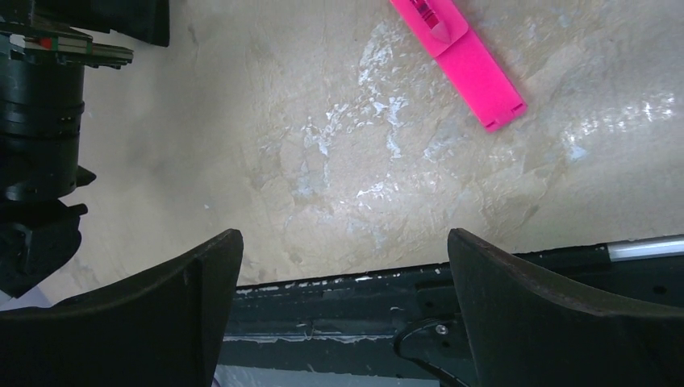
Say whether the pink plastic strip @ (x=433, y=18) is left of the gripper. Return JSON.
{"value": false}

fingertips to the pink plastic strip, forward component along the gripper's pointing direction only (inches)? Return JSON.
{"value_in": 4.3}

